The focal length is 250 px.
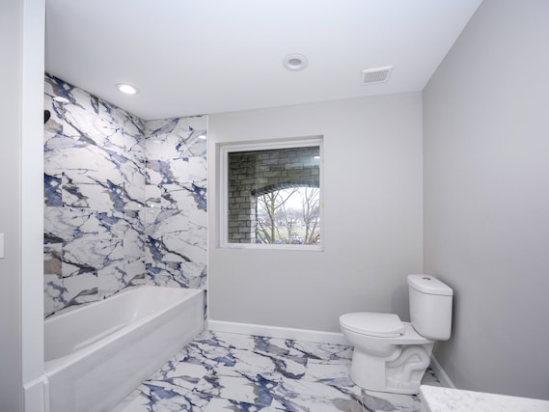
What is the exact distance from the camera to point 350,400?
1.69m

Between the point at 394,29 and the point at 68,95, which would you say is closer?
the point at 394,29

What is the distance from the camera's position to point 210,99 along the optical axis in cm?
242

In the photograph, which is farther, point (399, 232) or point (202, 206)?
point (202, 206)

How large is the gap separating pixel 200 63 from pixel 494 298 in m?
2.32

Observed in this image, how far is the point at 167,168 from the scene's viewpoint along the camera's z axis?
112 inches

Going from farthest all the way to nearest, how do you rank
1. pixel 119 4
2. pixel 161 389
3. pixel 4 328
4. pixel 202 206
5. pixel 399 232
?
1. pixel 202 206
2. pixel 399 232
3. pixel 161 389
4. pixel 119 4
5. pixel 4 328

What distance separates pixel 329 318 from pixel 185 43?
256 centimetres

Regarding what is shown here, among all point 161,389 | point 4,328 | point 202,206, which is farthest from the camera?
point 202,206

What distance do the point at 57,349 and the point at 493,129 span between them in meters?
3.24

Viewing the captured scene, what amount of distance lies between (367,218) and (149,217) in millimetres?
2393

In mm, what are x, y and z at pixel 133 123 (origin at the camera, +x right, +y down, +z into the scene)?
(-1572, -922, 2746)

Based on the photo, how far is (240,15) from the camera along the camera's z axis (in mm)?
1402

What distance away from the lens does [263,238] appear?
2.78 meters

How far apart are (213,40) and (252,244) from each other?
6.22 ft

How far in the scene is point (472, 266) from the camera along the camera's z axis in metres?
1.48

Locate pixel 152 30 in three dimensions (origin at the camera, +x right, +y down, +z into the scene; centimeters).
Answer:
(-74, -106, 150)

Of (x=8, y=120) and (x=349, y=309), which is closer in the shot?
(x=8, y=120)

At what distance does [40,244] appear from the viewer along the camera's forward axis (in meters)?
1.22

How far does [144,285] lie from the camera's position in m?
2.86

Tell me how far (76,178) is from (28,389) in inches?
63.1

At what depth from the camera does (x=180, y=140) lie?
2.82 metres

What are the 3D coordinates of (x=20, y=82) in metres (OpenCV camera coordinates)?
(-1.18, -0.57, 1.14)
